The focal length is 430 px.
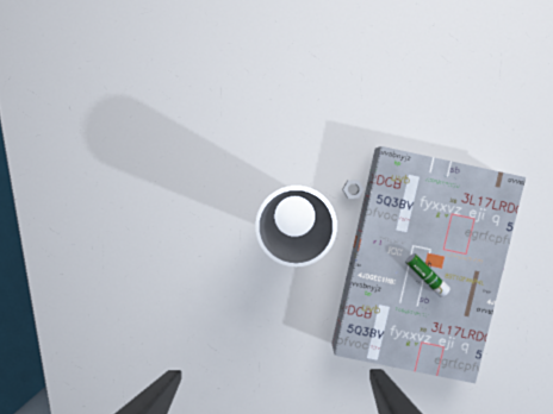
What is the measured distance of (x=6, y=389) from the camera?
1.158 m

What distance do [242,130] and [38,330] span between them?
314 mm

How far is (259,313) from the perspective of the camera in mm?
475

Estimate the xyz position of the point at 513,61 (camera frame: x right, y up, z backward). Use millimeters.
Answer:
(254, 157, -447)

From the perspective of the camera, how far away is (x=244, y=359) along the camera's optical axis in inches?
18.88

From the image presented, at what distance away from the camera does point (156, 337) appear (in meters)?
0.481

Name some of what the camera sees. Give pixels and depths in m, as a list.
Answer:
- nut [359, 189]: 0.453 m
- battery [427, 275]: 0.420 m
- cup [296, 226]: 0.463 m
- book [449, 242]: 0.431 m

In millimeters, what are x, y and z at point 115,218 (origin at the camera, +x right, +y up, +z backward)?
(-174, -12, -473)

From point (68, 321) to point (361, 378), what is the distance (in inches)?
13.00

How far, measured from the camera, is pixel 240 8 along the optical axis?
45.2 cm

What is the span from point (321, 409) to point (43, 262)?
34.7 centimetres

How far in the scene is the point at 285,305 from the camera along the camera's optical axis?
474 mm

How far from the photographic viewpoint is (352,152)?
1.508ft

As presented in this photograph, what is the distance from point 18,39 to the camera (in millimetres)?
462
